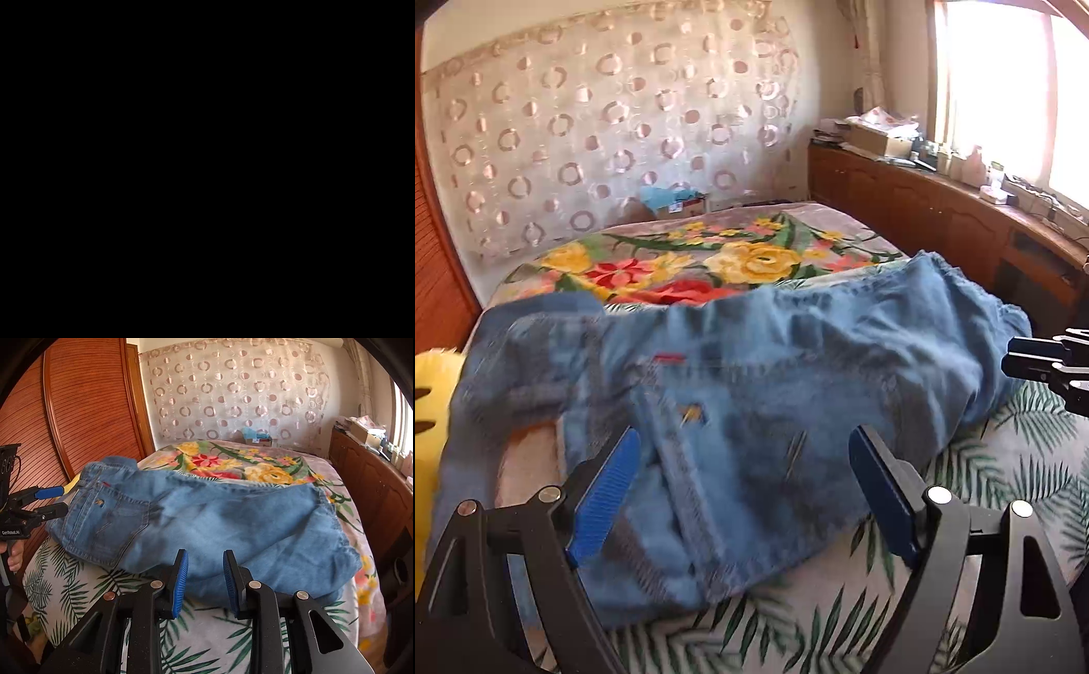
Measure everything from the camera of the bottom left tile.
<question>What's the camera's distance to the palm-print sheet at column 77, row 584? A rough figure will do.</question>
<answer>7 inches</answer>
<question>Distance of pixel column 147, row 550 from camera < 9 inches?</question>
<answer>yes</answer>
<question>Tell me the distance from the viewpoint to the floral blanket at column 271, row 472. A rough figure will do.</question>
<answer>34 inches</answer>
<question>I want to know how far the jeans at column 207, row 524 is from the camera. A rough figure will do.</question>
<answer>8 inches</answer>
